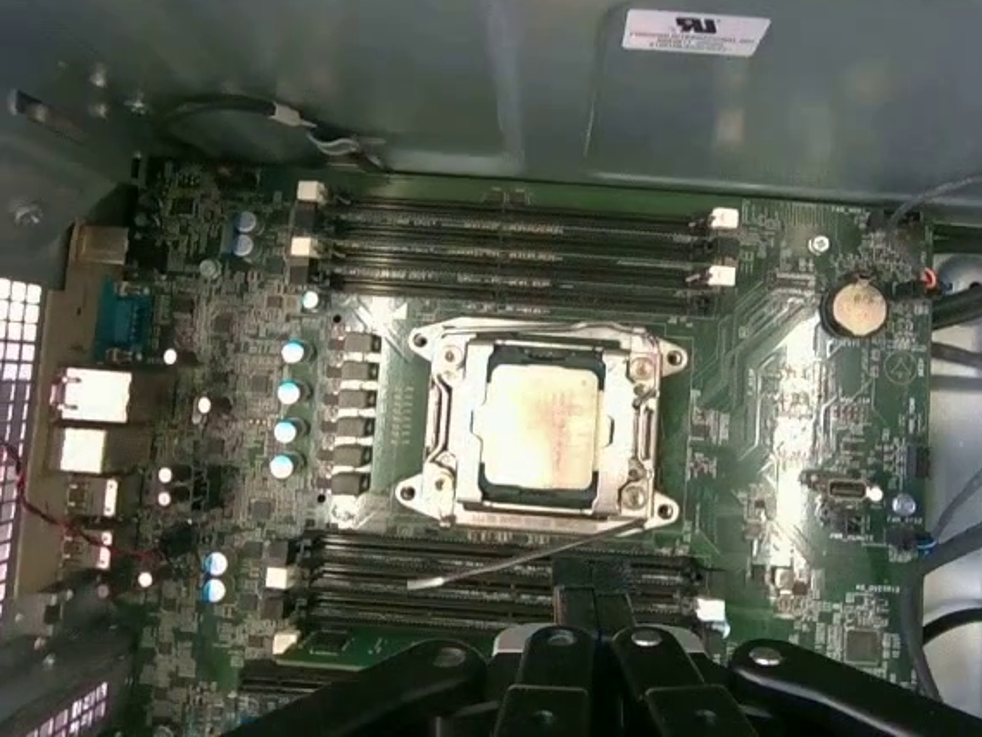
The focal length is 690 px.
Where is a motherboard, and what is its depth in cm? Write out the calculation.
Position in the image: (427, 378)
Edge pixels: (148, 448), (928, 458)
Size in the image = sqrt((928 - 148)^2 + (458 - 448)^2) = 780 px
Actual size ≈ 28.9 cm
Distance from the camera = focal length * actual size / size in the image = 690 * 28.9 / 780 = 25.6 cm
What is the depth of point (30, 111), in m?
0.175
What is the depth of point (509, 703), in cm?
9.1
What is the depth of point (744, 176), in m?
0.248
